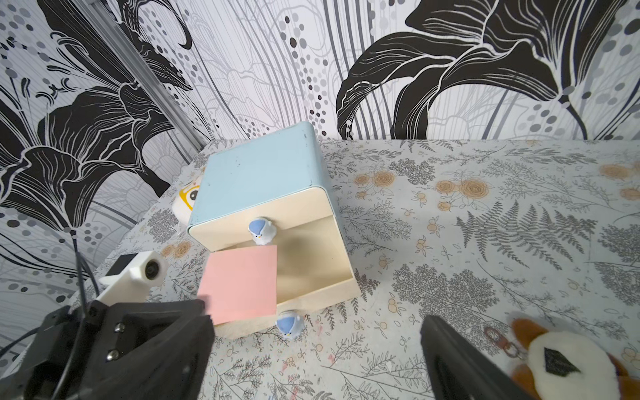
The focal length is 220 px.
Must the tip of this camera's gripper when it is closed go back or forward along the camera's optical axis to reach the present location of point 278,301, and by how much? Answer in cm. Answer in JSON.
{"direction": "forward", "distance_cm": 14.2}

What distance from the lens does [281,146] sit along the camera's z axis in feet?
0.98

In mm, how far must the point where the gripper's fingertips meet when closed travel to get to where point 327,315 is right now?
244

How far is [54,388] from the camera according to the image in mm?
153

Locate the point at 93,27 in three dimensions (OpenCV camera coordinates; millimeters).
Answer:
(-530, -382, 531)

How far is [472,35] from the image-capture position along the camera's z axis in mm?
338

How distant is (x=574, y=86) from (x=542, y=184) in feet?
0.47

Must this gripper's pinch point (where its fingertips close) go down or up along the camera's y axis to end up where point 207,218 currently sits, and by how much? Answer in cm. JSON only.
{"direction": "up", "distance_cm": 3.0}

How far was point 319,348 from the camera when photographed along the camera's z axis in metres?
0.30

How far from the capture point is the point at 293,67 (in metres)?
0.47

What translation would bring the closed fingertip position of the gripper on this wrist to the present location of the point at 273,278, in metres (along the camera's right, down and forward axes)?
(-0.043, 0.022, 0.127)

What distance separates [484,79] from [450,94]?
51 millimetres

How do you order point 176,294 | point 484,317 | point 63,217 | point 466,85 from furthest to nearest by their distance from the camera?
point 63,217 > point 176,294 > point 466,85 > point 484,317

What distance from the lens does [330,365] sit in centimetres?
28.0

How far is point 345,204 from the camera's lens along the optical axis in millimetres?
426

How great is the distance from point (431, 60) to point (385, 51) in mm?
78

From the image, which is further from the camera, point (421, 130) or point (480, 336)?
point (421, 130)

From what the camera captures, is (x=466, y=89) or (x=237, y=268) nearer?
(x=237, y=268)

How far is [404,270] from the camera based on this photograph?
323 millimetres

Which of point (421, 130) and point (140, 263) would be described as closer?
point (140, 263)

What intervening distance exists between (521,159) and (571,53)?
0.470ft

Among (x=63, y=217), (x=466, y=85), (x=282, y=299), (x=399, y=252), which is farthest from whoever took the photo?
(x=63, y=217)

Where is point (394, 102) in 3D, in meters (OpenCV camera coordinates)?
(0.156, -0.182, 0.450)

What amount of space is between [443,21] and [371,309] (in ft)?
1.34

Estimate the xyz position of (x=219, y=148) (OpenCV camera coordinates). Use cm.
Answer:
(-30.6, -15.2, 70.7)

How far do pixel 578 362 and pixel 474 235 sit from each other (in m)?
0.15

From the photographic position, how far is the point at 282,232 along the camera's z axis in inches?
10.78
